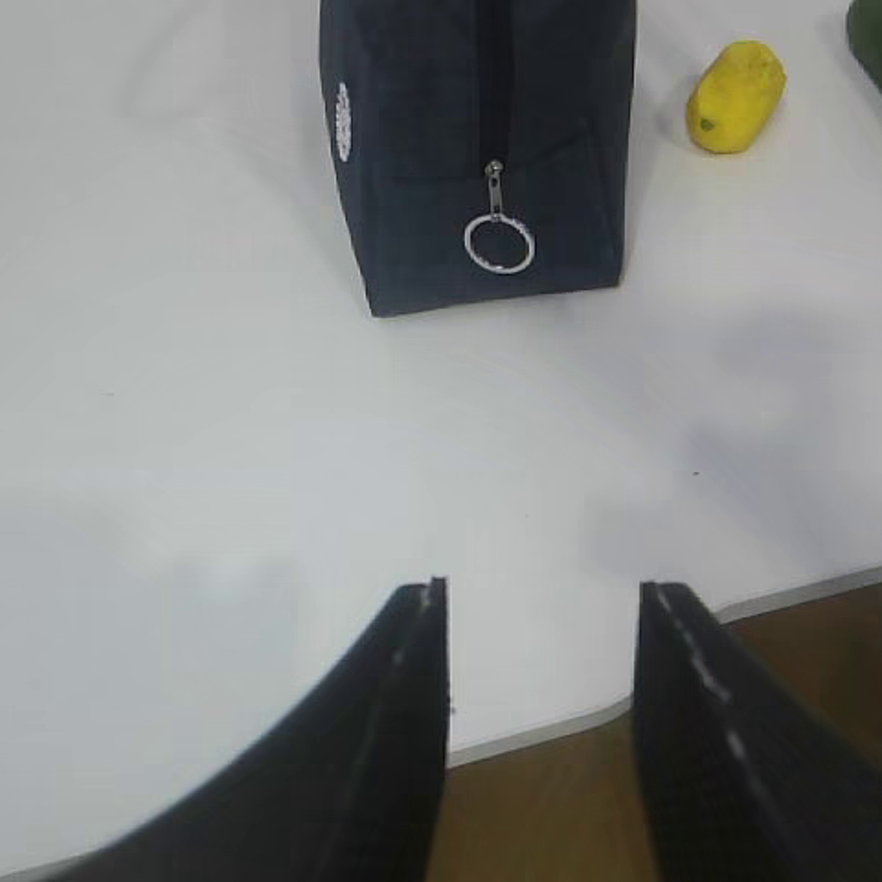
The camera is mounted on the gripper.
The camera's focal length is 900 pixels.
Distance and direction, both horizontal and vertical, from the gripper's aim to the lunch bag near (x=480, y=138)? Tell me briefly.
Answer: That's 2.1 cm to the left and 4.6 cm up.
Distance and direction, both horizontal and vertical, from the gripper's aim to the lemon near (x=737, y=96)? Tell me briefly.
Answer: That's 10.5 cm to the right and 5.6 cm up.
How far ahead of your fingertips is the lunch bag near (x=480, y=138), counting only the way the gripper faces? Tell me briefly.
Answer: Around 25.8 cm to go.
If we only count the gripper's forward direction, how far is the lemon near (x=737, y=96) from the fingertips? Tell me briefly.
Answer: That'd be 39.5 cm.
